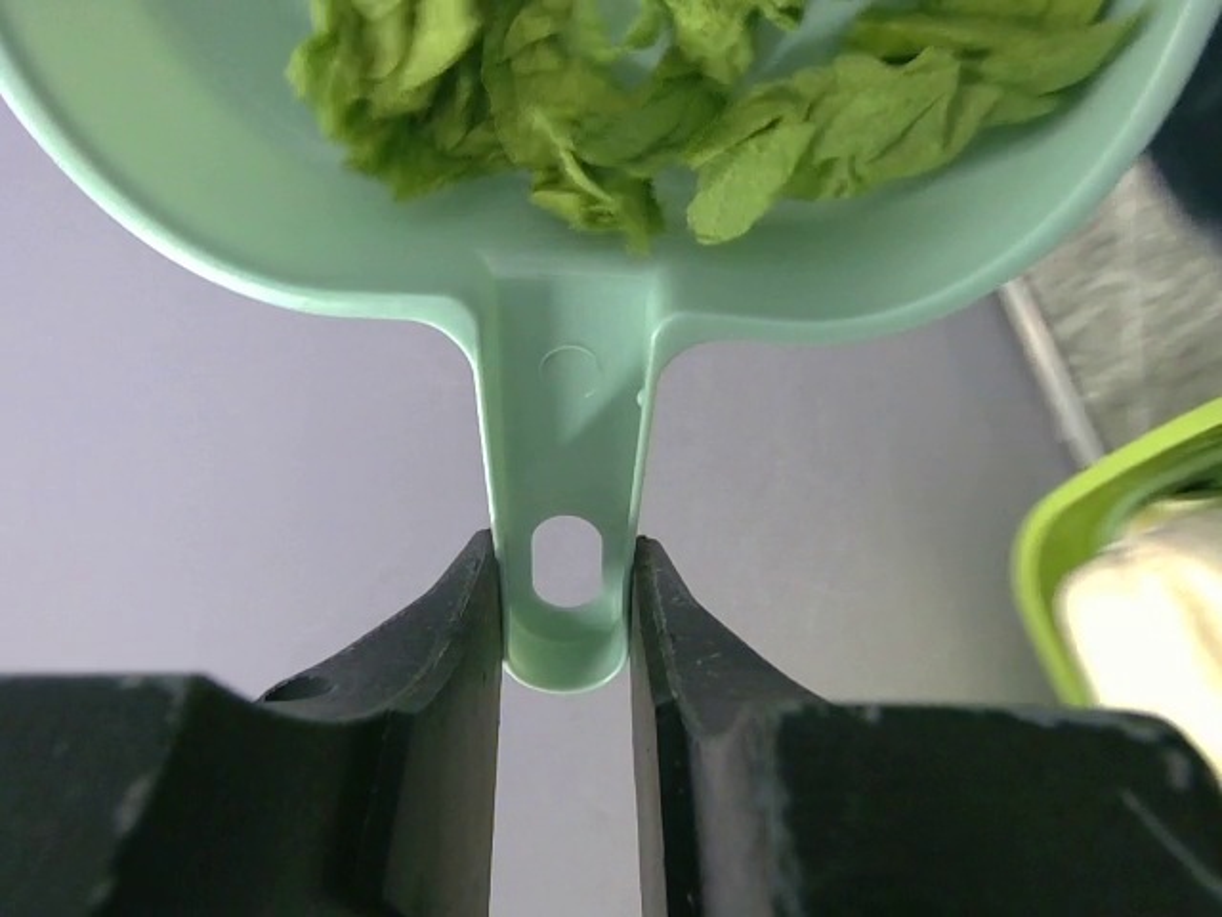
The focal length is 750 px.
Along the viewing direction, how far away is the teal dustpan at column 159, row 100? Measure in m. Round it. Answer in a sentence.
The depth of the teal dustpan at column 159, row 100 is 0.10 m.
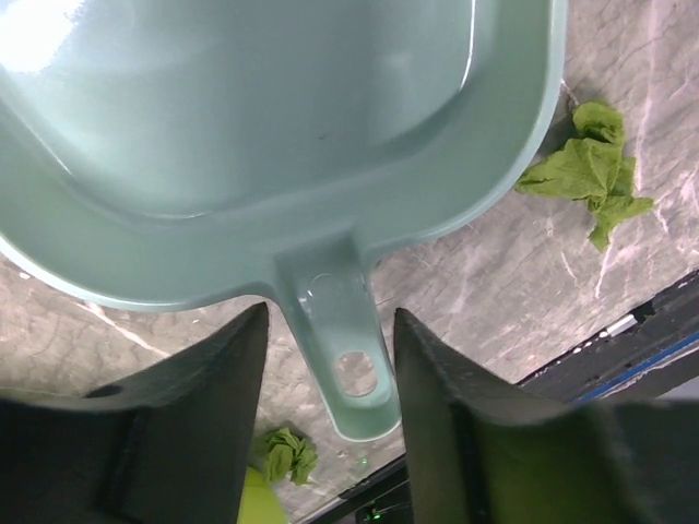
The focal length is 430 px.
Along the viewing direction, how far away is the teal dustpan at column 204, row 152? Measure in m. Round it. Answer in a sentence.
The depth of the teal dustpan at column 204, row 152 is 0.12 m.
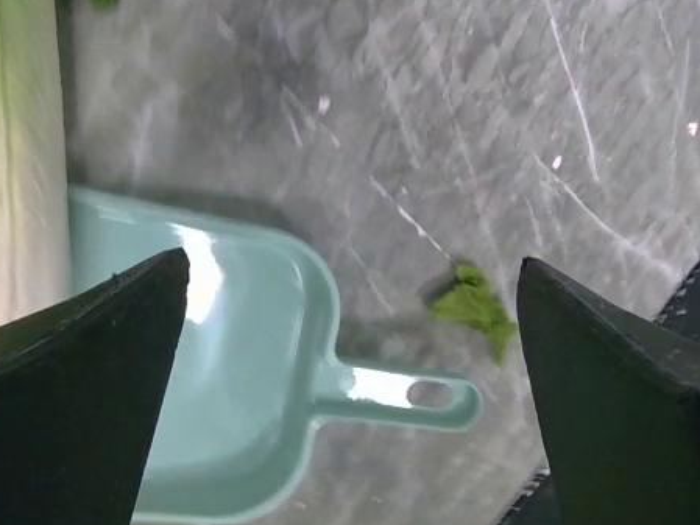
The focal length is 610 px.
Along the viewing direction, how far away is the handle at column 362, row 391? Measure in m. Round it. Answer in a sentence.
The depth of the handle at column 362, row 391 is 0.29 m.
